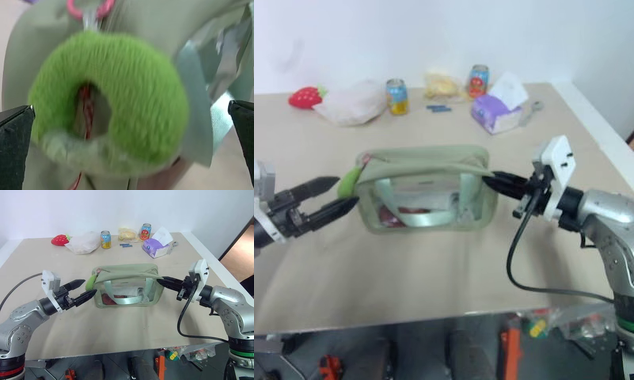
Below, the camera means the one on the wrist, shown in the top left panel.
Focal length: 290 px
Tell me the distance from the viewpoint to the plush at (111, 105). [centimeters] 10.4
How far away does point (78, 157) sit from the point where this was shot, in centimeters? 11.3
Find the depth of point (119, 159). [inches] 4.1
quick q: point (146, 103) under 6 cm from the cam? no
